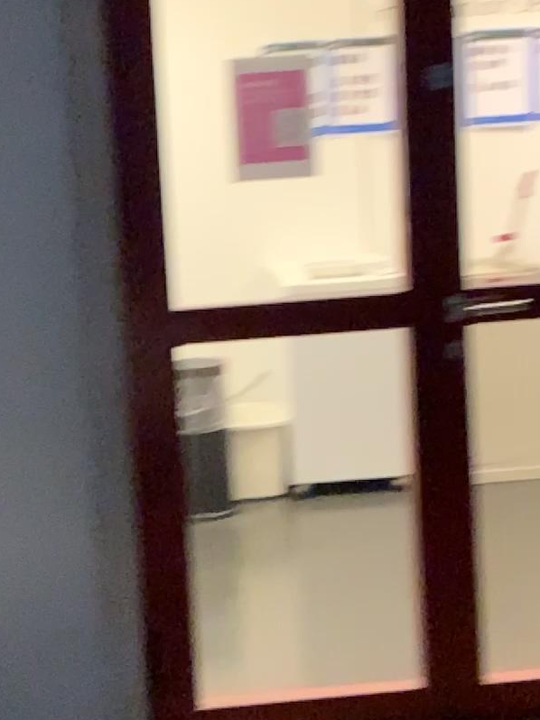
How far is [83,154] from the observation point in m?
3.22

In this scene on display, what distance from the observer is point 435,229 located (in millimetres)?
3486

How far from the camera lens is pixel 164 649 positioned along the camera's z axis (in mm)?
3520

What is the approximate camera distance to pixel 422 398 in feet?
11.7

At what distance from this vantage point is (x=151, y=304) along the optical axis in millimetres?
3389

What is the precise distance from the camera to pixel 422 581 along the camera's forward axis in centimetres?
369

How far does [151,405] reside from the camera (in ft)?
11.2

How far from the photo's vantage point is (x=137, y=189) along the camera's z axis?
3.32m
